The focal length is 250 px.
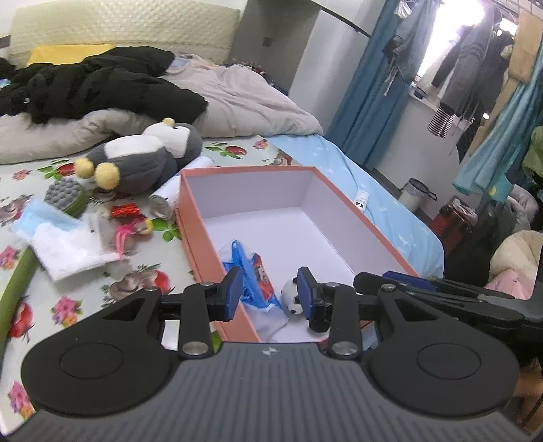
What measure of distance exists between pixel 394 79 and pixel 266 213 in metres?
2.032

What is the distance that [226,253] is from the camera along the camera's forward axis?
458 millimetres

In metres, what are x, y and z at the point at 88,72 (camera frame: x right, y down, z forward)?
(-0.587, -0.454, 0.560)

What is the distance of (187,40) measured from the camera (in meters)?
1.547

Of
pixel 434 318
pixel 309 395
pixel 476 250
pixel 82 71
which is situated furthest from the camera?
pixel 476 250

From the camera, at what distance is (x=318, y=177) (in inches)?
22.39

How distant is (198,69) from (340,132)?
6.062ft

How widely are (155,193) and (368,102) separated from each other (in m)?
2.361

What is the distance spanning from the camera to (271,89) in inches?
48.68

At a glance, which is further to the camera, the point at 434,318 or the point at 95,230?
the point at 95,230

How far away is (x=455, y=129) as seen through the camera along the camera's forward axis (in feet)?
5.523

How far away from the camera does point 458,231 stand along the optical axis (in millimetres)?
1409

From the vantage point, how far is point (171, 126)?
558mm

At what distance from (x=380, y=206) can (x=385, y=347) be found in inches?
31.81

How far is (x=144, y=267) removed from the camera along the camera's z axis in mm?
391

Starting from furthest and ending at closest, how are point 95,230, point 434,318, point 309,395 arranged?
point 95,230
point 434,318
point 309,395

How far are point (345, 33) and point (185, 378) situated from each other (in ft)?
8.141

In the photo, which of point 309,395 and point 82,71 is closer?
point 309,395

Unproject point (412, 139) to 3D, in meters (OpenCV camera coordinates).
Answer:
(1.339, -0.710, 2.081)

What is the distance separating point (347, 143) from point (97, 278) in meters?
2.524

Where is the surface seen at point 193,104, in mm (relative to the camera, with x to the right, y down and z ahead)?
(-221, -315, 658)

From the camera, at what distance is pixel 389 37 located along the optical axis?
70.77 inches

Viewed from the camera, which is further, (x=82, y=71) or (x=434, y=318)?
(x=82, y=71)
